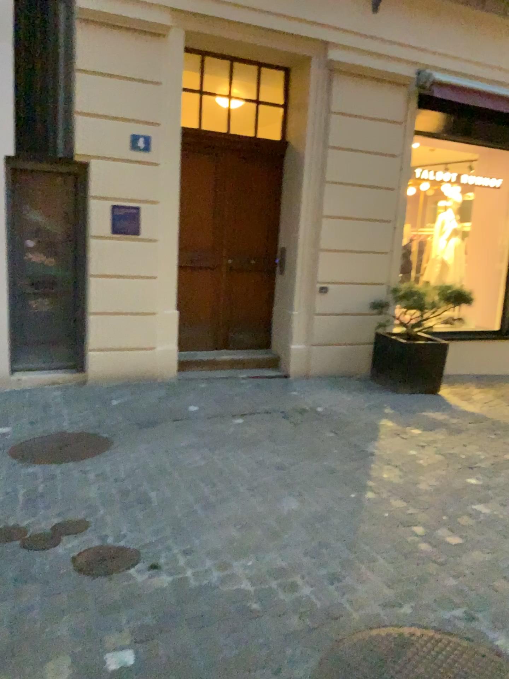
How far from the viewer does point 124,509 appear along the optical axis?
304 cm

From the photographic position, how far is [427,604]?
2223mm

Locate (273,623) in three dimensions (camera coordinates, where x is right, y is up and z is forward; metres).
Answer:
(0.07, -1.07, 2.08)

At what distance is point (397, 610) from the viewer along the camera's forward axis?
7.15 feet

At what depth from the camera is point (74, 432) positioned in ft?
14.3

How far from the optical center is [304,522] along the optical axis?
2.93 m

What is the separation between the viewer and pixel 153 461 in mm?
3773

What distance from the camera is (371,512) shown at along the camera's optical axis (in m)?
3.10

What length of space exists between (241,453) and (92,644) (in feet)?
6.95

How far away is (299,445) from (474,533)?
1.54 m

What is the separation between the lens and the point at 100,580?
2334 mm

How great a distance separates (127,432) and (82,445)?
0.42 meters

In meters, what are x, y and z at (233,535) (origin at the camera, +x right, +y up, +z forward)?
(-0.10, -0.99, 2.76)

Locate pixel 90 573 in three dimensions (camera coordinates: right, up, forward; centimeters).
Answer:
(-69, -101, 239)

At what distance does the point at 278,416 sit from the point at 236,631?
2991 millimetres

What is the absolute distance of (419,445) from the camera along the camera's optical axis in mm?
4363
